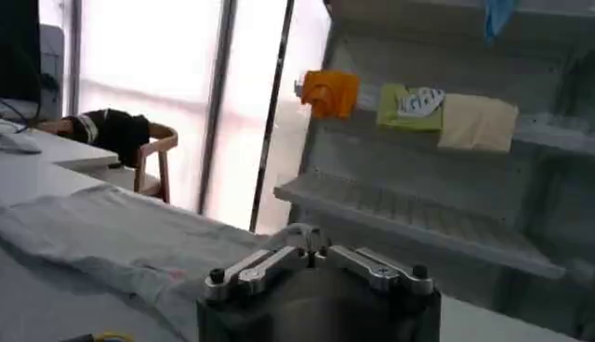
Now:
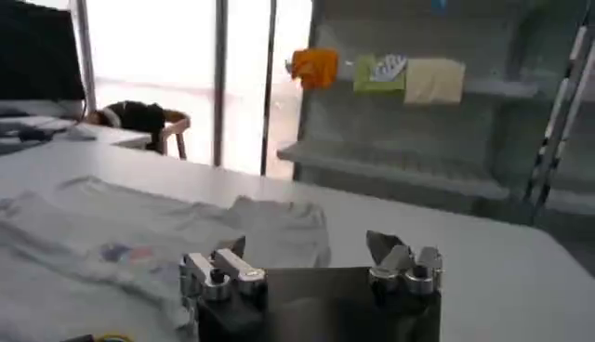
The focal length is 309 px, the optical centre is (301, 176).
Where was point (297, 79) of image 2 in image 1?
[308, 105]
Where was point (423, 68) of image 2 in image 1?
[465, 106]
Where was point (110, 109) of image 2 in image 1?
[87, 116]
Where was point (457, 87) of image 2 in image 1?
[507, 134]
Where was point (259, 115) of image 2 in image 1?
[258, 142]
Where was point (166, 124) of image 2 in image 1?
[151, 139]
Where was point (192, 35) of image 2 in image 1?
[192, 46]
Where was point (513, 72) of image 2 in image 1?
[562, 123]
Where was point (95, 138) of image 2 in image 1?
[36, 153]
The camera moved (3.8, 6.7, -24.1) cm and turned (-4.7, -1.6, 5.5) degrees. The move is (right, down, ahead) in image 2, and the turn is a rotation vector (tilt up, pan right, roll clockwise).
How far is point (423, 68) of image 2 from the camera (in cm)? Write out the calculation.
Match in image 1: (465, 106)
Lens distortion: small
Corrected for the turn = (465, 106) rotated by (4.7, 1.6, -5.5) degrees = (471, 61)
Disparity in x = 471 - 423 = 48 px
Pixels from centre = 471 - 301 = 170 px
Depth = (focal length × move right - pixels from centre × move ahead) / disparity = (309 × 3.8 - 170 × (-24.1)) / 48 = (1174.2 - (-4097)) / 48 = 5271.2 / 48 = 109.8 cm
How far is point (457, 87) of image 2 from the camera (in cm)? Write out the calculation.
Match in image 1: (507, 134)
Lens distortion: small
Corrected for the turn = (507, 134) rotated by (4.7, 1.6, -5.5) degrees = (517, 86)
Disparity in x = 517 - 457 = 60 px
Pixels from centre = 517 - 301 = 216 px
Depth = (focal length × move right - pixels from centre × move ahead) / disparity = (309 × 3.8 - 216 × (-24.1)) / 60 = (1174.2 - (-5205.6)) / 60 = 6379.8 / 60 = 106.3 cm
